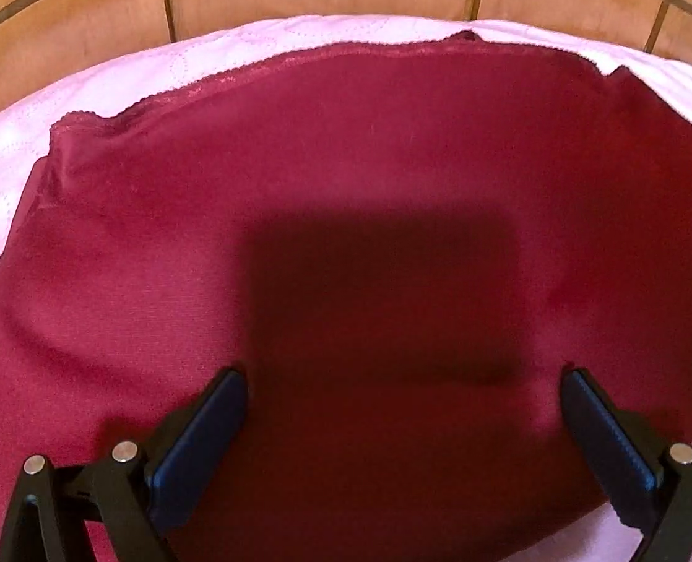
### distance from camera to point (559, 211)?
The depth is 0.145 m.

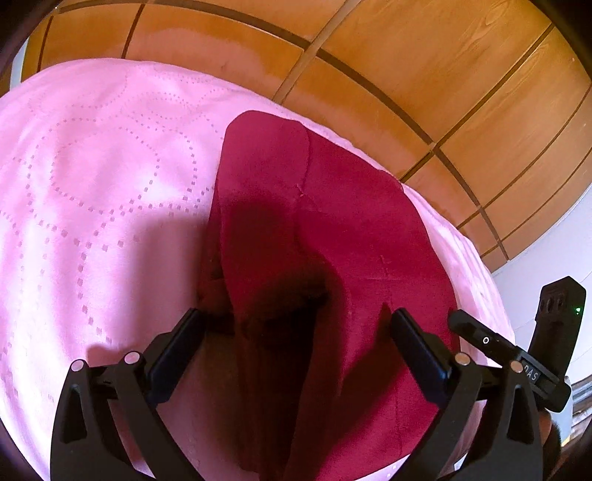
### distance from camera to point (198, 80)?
The depth is 0.245 m.

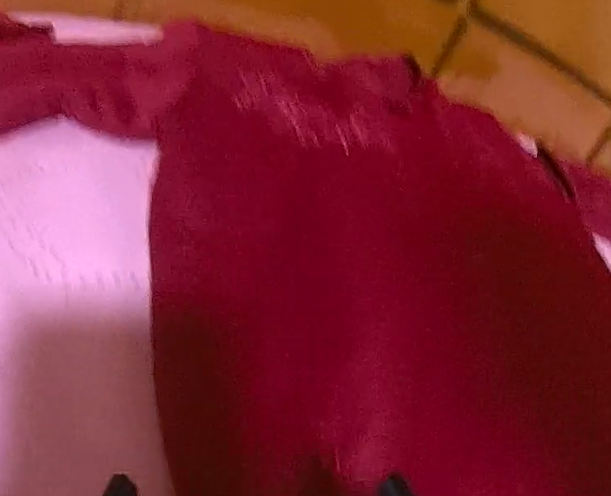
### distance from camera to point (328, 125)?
The depth is 0.393 m.

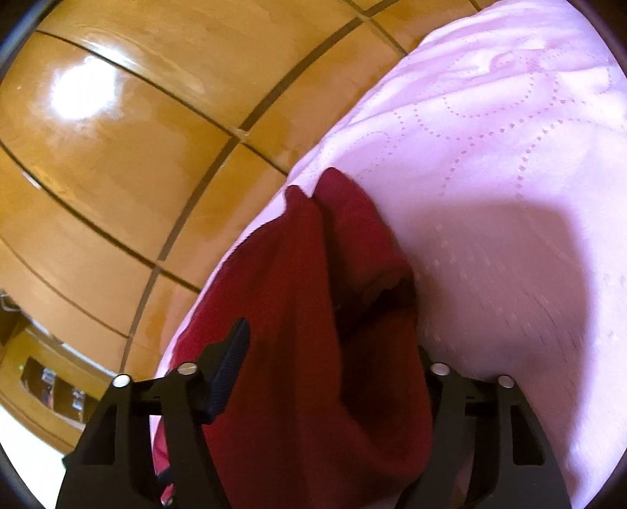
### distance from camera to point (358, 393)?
The depth is 0.085 m.

